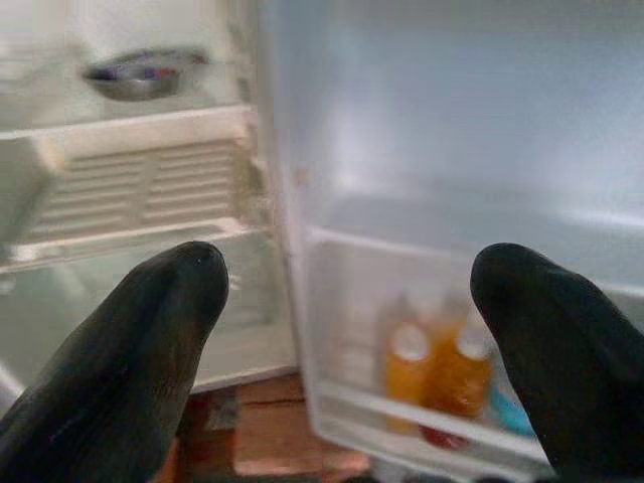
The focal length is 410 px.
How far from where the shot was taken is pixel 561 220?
0.999 ft

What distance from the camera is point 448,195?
12.75 inches

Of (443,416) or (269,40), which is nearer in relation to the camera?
(269,40)

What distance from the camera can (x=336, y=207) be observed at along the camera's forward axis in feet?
1.087

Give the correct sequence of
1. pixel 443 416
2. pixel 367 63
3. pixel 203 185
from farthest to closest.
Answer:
pixel 203 185 → pixel 443 416 → pixel 367 63

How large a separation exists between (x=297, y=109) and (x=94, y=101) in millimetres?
343

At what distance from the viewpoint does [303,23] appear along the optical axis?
0.241 meters

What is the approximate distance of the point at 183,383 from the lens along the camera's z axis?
0.078 metres

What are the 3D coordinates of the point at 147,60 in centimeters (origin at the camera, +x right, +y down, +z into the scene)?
(-22.2, -22.9, 51.6)

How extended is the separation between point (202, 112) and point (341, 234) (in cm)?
25.1

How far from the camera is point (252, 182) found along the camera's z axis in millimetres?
601

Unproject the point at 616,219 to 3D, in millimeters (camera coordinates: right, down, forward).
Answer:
(213, -15, 293)

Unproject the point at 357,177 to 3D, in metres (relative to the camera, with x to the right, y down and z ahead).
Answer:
(0.029, -0.053, 0.340)

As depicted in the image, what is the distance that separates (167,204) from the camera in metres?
0.564

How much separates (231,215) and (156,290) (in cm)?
47.7

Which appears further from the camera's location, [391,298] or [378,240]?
[391,298]

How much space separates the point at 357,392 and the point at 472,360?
0.129 meters

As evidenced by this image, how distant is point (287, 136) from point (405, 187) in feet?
0.395

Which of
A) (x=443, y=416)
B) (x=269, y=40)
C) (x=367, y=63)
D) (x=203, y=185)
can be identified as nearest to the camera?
(x=269, y=40)

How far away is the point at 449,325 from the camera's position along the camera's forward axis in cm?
42.6

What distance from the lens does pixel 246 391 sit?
0.658m

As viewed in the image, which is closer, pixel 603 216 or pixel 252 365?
pixel 603 216
